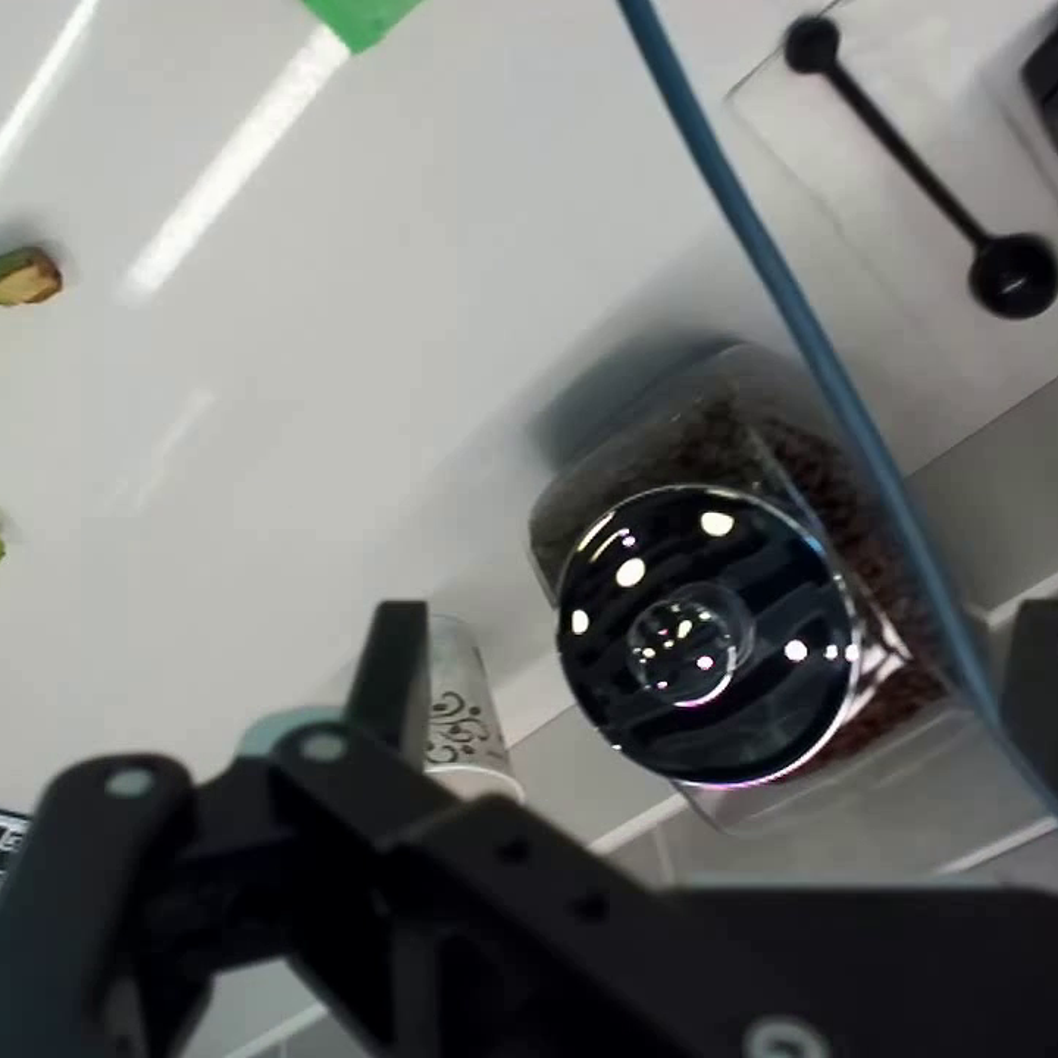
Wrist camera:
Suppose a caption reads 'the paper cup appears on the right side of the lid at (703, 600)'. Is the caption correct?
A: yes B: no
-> B
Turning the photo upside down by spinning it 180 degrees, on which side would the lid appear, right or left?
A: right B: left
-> B
